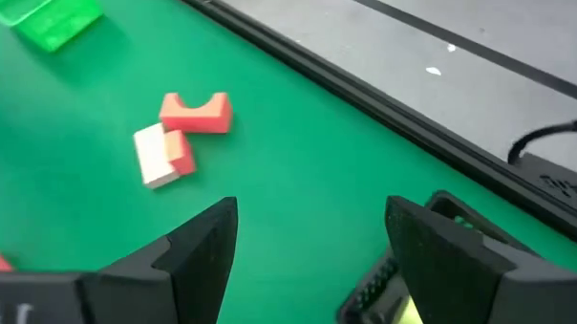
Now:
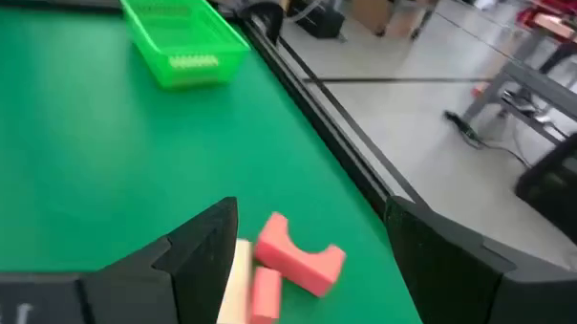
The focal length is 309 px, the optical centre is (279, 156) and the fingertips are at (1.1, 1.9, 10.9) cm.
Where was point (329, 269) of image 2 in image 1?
[215, 110]
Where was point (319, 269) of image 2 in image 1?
[210, 113]
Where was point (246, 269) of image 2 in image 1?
[163, 140]
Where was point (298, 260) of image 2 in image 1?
[190, 115]
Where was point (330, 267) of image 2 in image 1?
[216, 108]
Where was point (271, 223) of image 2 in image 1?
[166, 102]
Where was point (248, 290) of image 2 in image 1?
[166, 149]
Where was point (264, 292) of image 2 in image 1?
[173, 145]
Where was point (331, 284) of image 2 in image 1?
[228, 119]
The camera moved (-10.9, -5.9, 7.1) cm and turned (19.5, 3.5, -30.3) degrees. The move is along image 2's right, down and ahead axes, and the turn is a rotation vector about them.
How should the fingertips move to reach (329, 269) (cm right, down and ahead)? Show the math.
In image 1: (215, 110)
Lens distortion: small
Without the rotation = (215, 110) rotated by (-19.5, -3.5, 30.3) degrees = (201, 180)
Disparity in x = 201 - 329 = -128 px
Pixels from centre = 201 - 279 = -78 px
Depth = (focal length × move right - pixels from centre × move ahead) / disparity = (309 × (-10.9) - (-78) × 7.1) / (-128) = (-3368.1 - (-553.8)) / (-128) = -2814.3 / (-128) = 22.0 cm
Right of the camera = (x - centre x) × depth / focal length = (329 - 279) × 22.0 / 309 = 3.6 cm
Down from the camera = (y - centre y) × depth / focal length = (269 - 156) × 22.0 / 309 = 8.0 cm
Offset = (right, down, depth) - fingertips = (3.6, 8.0, 22.0) - (1.1, 1.9, 10.9) = (2.5, 6.1, 11.1) cm
Between the fingers? no
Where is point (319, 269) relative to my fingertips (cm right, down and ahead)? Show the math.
In image 1: (210, 113)
Lens distortion: small
Without the rotation = (210, 113) rotated by (-19.5, -3.5, 30.3) degrees = (195, 180)
Disparity in x = 195 - 319 = -124 px
Pixels from centre = 195 - 279 = -84 px
Depth = (focal length × move right - pixels from centre × move ahead) / disparity = (309 × (-10.9) - (-84) × 7.1) / (-124) = (-3368.1 - (-596.4)) / (-124) = -2771.7 / (-124) = 22.4 cm
Right of the camera = (x - centre x) × depth / focal length = (319 - 279) × 22.4 / 309 = 2.9 cm
Down from the camera = (y - centre y) × depth / focal length = (269 - 156) × 22.4 / 309 = 8.2 cm
Offset = (right, down, depth) - fingertips = (2.9, 8.2, 22.4) - (1.1, 1.9, 10.9) = (1.8, 6.3, 11.5) cm
Between the fingers? no
